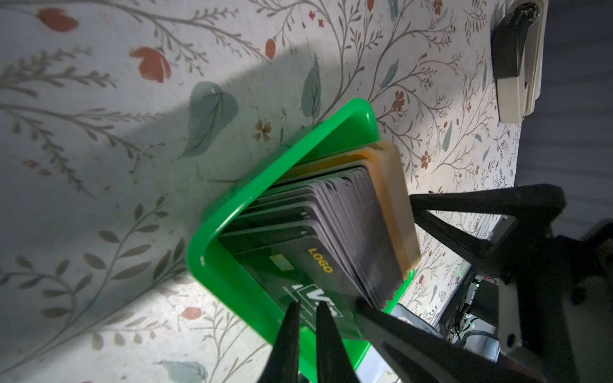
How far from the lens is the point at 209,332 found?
11.4 centimetres

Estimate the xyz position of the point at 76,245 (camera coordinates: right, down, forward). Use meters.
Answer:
(-0.084, 0.018, 0.078)

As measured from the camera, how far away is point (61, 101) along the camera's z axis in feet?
0.229

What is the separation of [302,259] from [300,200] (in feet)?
0.082

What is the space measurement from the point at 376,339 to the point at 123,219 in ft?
0.396

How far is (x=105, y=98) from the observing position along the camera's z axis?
7.6 cm

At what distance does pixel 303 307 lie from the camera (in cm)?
11.0

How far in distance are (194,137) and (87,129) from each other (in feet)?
0.111

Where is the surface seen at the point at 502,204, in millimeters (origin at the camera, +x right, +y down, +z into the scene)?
(115, 7, 126)

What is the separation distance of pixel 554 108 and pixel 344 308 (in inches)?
23.87

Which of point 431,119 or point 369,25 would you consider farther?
point 431,119

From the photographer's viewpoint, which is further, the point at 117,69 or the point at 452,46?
the point at 452,46

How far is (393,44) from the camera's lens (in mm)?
162

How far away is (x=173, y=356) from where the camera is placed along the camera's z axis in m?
0.106

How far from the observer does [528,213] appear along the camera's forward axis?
0.401 feet

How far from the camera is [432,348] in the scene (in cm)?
8.2

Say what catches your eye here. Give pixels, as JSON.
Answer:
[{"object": "small green plastic tray", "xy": [212, 265]}]

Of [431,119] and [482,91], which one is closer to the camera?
[431,119]
